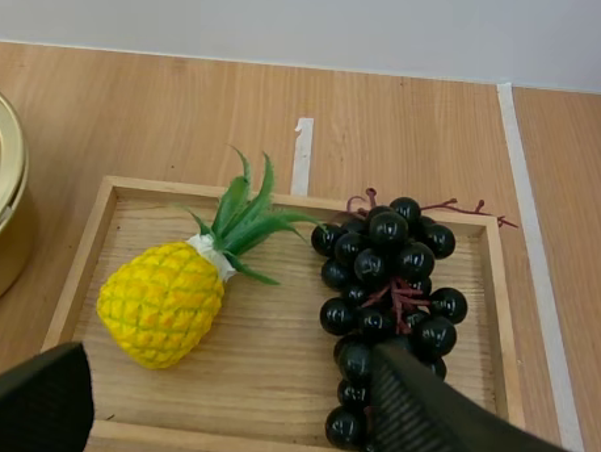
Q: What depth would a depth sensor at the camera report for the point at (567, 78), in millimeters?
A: Looks like 430 mm.
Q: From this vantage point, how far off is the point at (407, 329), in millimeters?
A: Close to 271 mm.
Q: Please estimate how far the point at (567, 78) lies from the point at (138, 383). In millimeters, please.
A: My estimate is 408 mm.
